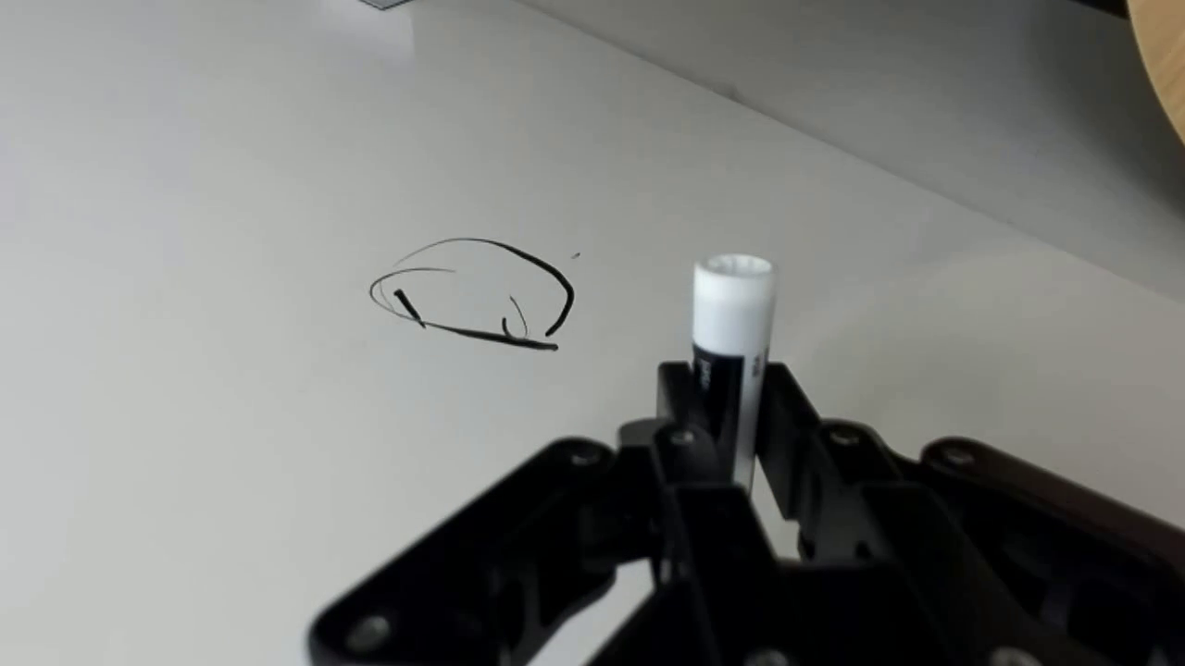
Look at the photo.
- How wide do my fingers need to spread to hold the marker near (734, 276)?
- 1.6 centimeters
- Let me know the length of the marker near (734, 276).
- 4.3 centimeters
